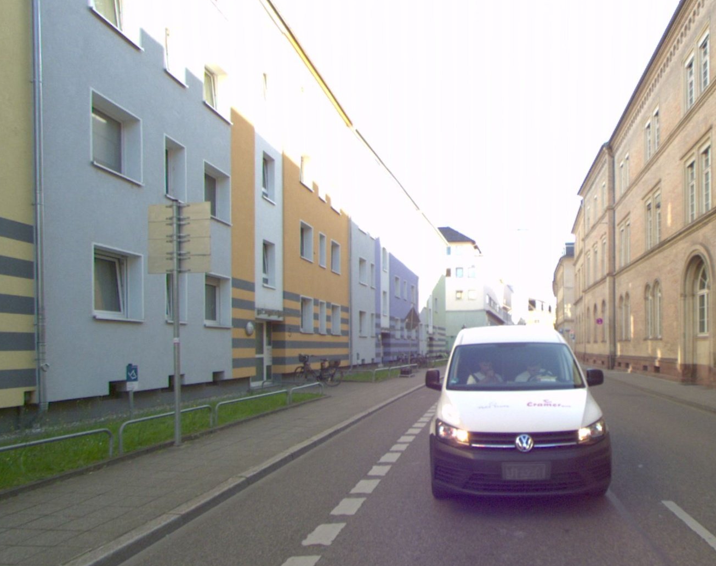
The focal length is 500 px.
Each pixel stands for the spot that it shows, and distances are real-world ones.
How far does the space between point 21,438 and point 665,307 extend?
20.8 meters

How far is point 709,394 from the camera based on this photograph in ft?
43.1

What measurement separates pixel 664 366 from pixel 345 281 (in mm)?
14913

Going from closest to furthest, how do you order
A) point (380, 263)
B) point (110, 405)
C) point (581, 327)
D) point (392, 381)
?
point (110, 405) → point (392, 381) → point (380, 263) → point (581, 327)

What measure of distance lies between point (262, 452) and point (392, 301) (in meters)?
24.4

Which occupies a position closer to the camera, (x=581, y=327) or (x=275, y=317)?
(x=275, y=317)

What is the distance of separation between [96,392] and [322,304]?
1209cm

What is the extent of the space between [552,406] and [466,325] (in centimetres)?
6145

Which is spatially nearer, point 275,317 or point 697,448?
point 697,448

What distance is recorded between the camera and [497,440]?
4031mm

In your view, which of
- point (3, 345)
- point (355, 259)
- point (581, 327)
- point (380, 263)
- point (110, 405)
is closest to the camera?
point (3, 345)

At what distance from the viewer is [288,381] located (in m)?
18.3

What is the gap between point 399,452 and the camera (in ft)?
25.1

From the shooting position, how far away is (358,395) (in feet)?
50.9

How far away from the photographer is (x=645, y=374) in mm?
21226

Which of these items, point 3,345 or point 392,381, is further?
point 392,381

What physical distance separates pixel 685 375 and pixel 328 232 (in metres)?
15.7

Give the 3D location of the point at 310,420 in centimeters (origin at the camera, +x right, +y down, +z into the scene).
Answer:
(-88, 291, 1072)

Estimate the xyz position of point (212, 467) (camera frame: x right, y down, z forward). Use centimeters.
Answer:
(-185, 248, 707)

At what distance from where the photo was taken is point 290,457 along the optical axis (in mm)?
7503

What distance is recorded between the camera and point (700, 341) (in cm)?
1619

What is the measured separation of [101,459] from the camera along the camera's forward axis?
729 cm

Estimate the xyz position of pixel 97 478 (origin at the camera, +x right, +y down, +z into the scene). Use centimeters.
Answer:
(-292, 233, 650)
